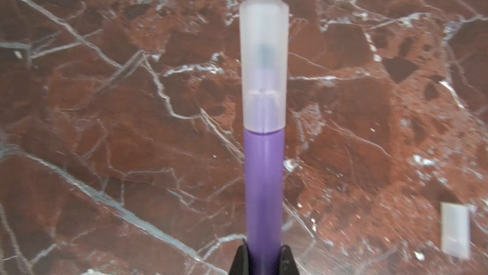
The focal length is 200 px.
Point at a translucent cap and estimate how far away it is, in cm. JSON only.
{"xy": [263, 13], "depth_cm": 5.7}
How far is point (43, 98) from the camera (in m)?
0.187
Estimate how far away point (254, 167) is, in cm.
7.0
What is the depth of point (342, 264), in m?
0.160
